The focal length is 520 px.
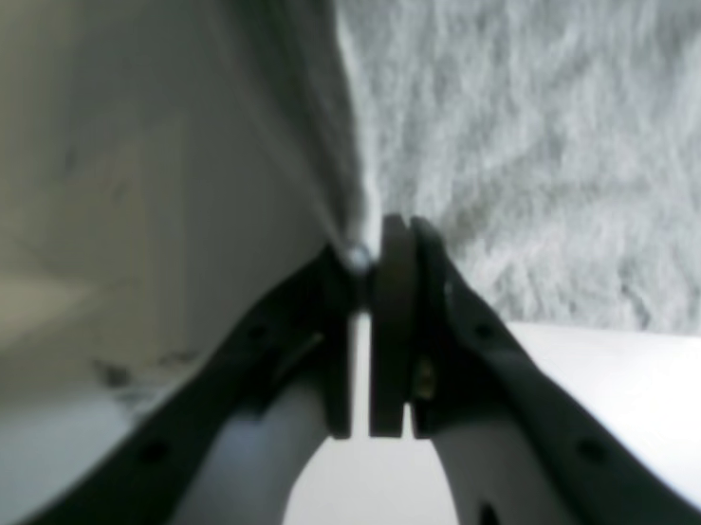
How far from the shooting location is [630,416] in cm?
12.4

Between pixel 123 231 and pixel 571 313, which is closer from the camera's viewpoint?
pixel 123 231

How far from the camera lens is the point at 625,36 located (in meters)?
0.118

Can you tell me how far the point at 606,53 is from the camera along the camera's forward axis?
0.380 feet

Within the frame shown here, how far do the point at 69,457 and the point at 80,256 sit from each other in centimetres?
2.7

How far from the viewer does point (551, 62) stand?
108mm

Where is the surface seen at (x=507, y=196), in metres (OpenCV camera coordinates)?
(0.031, -0.013, 0.101)

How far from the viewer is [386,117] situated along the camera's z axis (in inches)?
3.53

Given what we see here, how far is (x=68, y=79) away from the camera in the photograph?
69 millimetres

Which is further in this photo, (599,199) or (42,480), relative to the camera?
(599,199)

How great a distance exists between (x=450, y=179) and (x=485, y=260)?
0.017 metres

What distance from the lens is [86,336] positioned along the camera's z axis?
0.070 metres

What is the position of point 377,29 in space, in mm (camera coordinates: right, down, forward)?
(5, -40, 89)

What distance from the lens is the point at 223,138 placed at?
0.077 m

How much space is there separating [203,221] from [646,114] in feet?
0.354

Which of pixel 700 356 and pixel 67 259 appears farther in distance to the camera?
pixel 700 356
